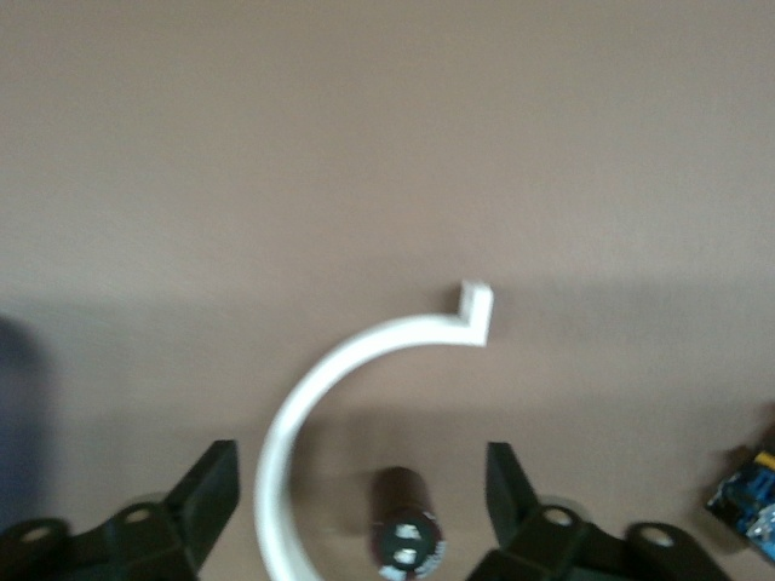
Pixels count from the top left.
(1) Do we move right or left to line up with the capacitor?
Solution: Right for the capacitor.
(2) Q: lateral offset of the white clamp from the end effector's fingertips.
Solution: Should be 0.7 centimeters to the left.
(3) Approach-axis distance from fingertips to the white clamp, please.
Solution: Close to 4.5 centimeters.
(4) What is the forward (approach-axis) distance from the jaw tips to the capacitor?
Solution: About 0.9 centimeters, forward only.
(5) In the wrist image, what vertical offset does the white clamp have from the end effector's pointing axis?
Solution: Around 2.8 centimeters up, I think.
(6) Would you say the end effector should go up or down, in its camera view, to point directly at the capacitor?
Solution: Down, as the camera sees it.
